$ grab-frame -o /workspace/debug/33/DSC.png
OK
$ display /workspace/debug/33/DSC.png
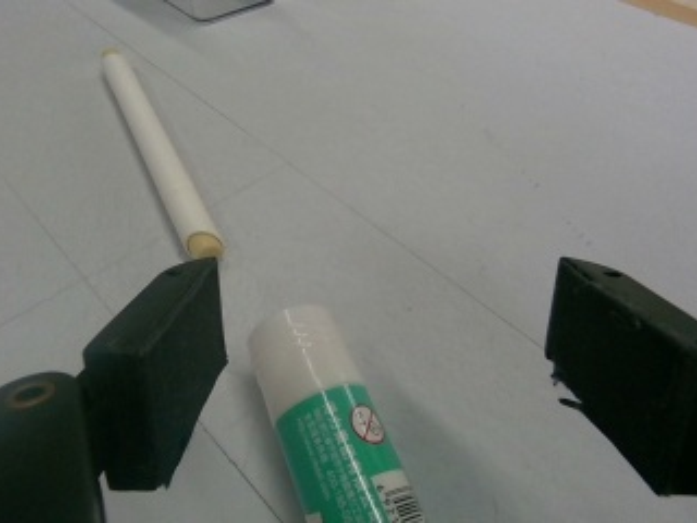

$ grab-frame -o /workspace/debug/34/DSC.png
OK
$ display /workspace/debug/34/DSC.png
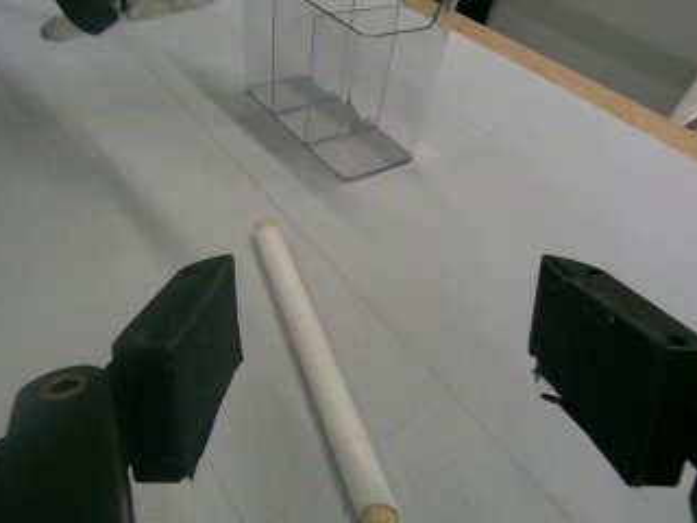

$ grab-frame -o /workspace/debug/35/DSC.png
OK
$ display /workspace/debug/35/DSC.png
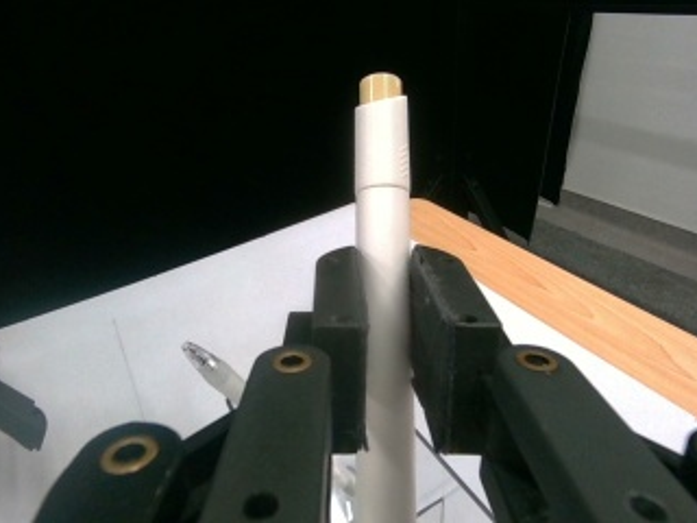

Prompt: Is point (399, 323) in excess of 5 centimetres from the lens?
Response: yes

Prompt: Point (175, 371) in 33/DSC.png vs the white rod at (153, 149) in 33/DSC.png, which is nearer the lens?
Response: point (175, 371) in 33/DSC.png

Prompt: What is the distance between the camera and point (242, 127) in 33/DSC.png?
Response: approx. 21.8 centimetres

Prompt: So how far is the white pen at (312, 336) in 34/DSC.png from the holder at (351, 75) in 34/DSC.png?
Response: approx. 13.1 centimetres

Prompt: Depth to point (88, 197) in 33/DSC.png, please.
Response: approx. 18.5 centimetres

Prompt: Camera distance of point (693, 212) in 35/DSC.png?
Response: approx. 142.4 centimetres

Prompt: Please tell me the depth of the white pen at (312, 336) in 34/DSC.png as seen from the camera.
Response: approx. 19.3 centimetres

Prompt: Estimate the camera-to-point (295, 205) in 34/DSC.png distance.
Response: approx. 26.2 centimetres

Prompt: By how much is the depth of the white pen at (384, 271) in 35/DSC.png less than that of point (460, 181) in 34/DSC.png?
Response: 20.5 centimetres

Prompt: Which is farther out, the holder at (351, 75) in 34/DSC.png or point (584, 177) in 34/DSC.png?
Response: point (584, 177) in 34/DSC.png

